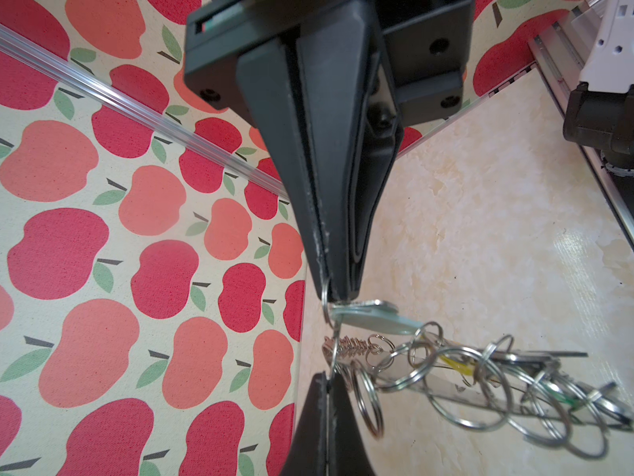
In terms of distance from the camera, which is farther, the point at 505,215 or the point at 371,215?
the point at 505,215

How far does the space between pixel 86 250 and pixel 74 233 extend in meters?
0.041

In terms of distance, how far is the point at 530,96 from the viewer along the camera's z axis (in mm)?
478

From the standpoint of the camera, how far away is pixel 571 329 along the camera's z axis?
343mm

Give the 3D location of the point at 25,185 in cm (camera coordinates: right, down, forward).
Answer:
(-60.5, -10.4, 57.4)

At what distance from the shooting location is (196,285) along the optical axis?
0.715 m

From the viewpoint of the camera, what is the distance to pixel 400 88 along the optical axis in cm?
11.2

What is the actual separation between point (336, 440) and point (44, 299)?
2.367ft

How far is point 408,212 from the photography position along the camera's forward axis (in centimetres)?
62.8

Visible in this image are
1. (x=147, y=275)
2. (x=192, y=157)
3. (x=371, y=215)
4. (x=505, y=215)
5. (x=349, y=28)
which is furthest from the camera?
(x=192, y=157)

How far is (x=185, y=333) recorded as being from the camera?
0.665m

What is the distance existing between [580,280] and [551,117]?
0.875ft

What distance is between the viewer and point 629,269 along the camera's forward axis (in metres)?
0.317

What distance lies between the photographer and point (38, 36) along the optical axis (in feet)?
1.962

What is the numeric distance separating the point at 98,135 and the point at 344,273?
0.843m

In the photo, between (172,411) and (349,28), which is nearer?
(349,28)

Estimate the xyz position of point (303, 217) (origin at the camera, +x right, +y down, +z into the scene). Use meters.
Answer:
(-0.004, -0.007, 0.089)

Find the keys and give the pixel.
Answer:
[378,319]
